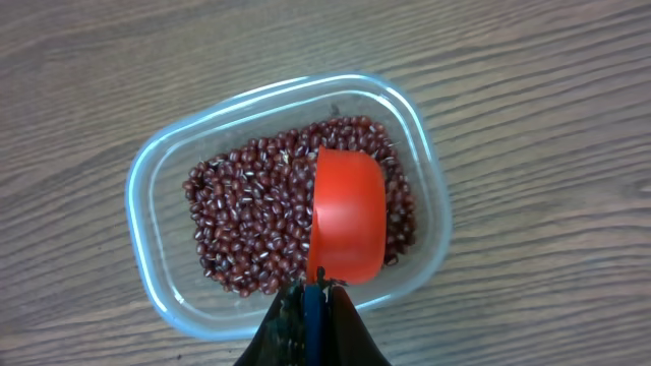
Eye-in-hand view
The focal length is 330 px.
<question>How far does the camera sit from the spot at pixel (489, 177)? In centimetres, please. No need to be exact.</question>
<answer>22 cm</answer>
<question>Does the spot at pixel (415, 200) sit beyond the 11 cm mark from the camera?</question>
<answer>yes</answer>
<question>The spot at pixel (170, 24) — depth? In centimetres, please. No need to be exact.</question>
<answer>25 cm</answer>
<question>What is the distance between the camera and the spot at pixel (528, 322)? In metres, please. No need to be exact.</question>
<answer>0.21 m</answer>
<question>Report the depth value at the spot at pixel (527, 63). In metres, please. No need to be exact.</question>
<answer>0.22 m</answer>
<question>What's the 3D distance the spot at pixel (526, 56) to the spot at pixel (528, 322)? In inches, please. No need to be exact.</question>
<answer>7 in</answer>
